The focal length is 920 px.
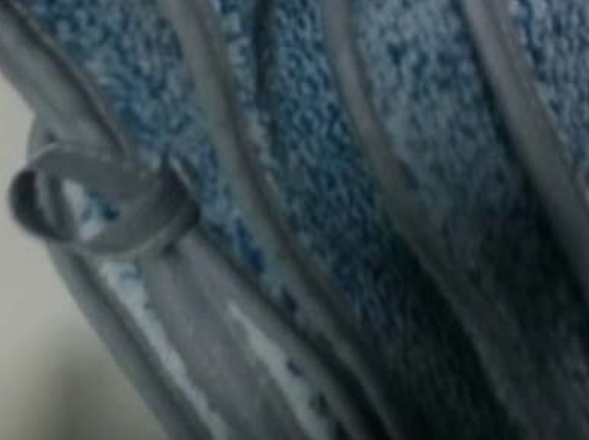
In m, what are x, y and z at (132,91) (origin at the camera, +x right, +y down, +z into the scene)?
(-0.027, -0.021, 0.153)

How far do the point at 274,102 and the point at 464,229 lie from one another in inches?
1.50

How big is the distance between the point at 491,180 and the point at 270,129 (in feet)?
0.12

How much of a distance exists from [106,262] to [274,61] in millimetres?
45

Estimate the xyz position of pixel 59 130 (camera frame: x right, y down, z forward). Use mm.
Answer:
(-39, -15, 154)

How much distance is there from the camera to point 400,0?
15.5 centimetres

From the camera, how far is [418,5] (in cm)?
15.5

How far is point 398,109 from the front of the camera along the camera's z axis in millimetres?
154

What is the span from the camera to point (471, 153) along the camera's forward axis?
0.503ft

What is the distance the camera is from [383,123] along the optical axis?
0.15 metres

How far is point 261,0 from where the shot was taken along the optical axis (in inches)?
6.01

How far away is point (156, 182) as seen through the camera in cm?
15.2

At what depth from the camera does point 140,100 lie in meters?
0.15

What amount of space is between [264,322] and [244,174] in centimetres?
2.5

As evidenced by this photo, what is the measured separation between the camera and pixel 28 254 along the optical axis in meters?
0.17

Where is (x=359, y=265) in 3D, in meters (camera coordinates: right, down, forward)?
(0.011, 0.008, 0.154)

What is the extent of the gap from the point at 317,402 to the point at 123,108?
0.06m
